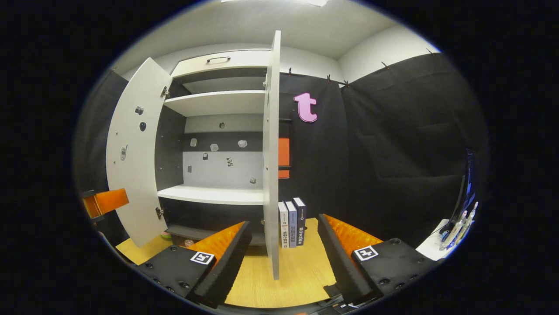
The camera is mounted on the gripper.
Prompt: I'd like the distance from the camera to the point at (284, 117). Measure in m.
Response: 1.04 meters

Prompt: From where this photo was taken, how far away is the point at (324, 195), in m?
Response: 1.04 meters

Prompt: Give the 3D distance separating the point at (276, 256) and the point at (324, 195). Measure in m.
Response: 0.90 meters

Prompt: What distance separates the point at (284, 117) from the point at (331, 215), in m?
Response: 0.98 meters

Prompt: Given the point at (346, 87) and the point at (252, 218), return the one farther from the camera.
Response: the point at (346, 87)

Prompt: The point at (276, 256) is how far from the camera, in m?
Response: 0.22 meters

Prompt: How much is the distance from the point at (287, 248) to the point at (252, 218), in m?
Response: 0.27 meters

